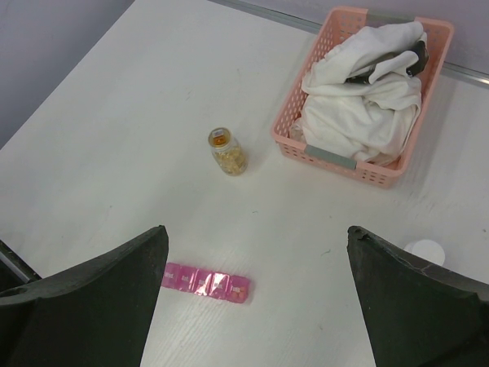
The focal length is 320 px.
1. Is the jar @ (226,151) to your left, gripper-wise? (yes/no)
yes
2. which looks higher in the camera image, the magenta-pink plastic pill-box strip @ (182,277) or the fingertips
the fingertips
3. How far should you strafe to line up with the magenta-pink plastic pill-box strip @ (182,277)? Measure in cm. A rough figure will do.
left: 12 centimetres
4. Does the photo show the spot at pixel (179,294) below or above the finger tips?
below
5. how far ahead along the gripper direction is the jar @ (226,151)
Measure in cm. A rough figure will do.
approx. 29 centimetres
